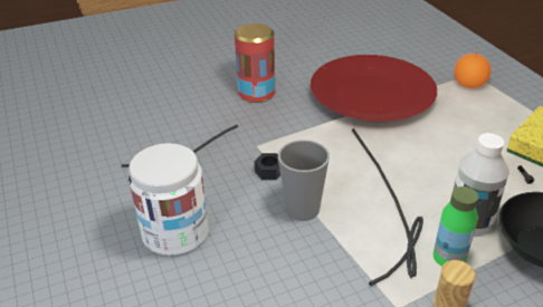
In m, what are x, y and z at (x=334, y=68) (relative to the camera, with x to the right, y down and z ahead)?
(0.117, -0.157, 1.076)

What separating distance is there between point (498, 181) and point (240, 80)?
1.567 ft

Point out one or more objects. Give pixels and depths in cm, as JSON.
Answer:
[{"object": "bottle", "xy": [485, 179], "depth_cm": 69.5}, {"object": "jar", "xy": [169, 199], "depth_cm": 68.0}, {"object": "nut", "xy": [267, 166], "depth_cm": 84.6}]

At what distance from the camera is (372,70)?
3.554ft

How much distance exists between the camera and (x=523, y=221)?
75.8 cm

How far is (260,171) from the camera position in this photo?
845 mm

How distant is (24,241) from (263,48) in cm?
45.8

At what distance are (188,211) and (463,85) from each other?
58.3cm

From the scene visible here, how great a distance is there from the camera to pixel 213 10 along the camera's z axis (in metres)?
1.324

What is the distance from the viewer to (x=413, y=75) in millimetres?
1053

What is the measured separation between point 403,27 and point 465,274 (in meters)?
0.739

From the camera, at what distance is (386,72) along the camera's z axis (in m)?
1.078

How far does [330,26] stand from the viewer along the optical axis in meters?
1.254

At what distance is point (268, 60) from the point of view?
975 millimetres

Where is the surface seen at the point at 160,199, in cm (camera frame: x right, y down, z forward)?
(-12.8, 5.3, 67.9)
